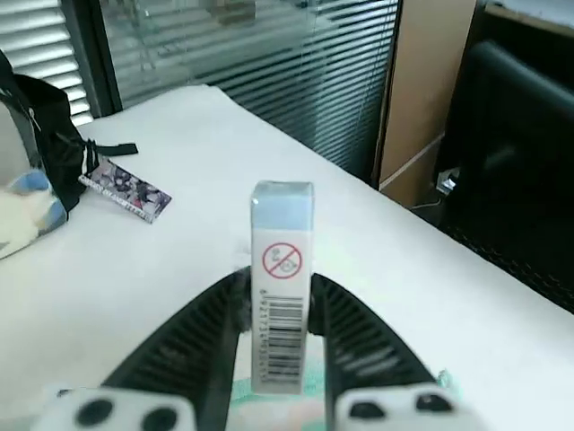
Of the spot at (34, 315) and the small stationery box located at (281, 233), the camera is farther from the spot at (34, 315).
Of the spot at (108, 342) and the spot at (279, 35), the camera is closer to the spot at (108, 342).
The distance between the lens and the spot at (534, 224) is 58 centimetres.
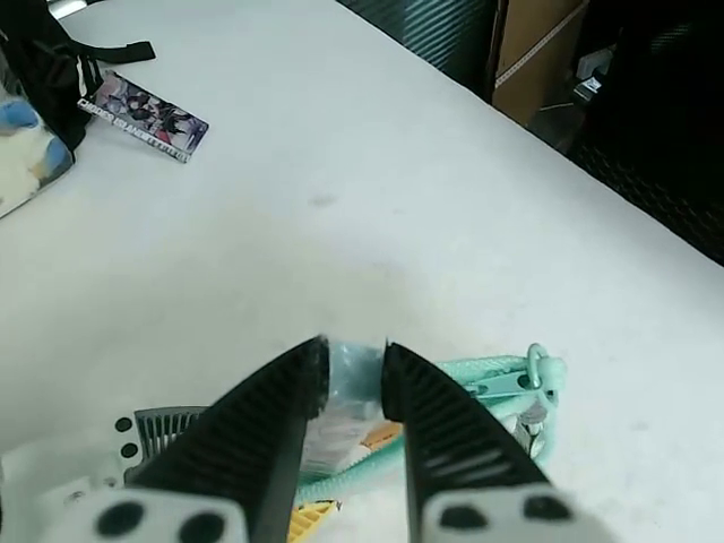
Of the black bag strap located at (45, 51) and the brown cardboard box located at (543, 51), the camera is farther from the brown cardboard box.
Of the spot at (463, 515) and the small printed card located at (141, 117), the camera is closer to the spot at (463, 515).
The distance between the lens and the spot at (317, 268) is 42 centimetres.
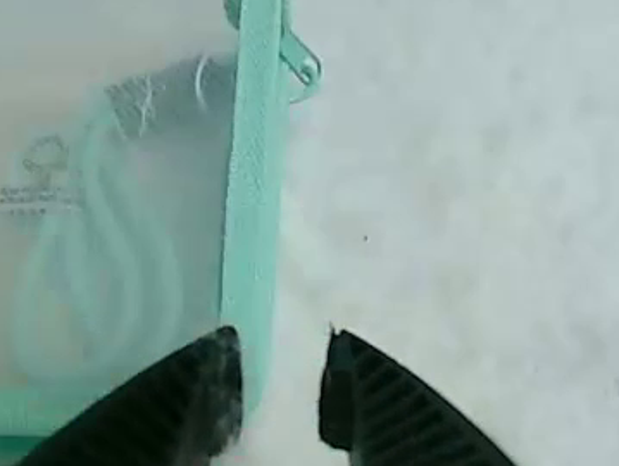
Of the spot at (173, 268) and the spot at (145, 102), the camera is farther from the spot at (145, 102).
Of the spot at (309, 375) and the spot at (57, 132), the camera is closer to the spot at (309, 375).
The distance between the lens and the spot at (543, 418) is 18 centimetres.
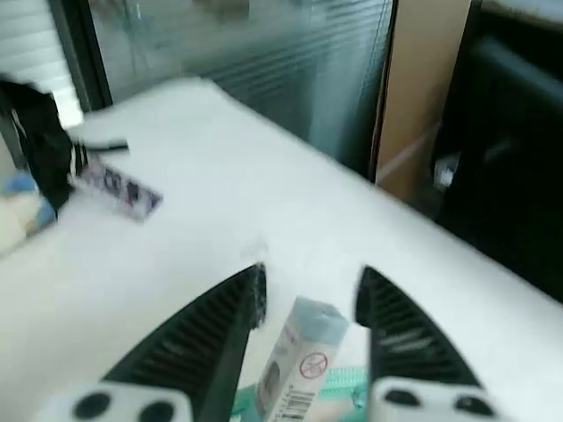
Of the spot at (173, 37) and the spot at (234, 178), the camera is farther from the spot at (173, 37).
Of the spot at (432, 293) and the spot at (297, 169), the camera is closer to the spot at (432, 293).
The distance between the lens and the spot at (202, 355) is 9 centimetres.
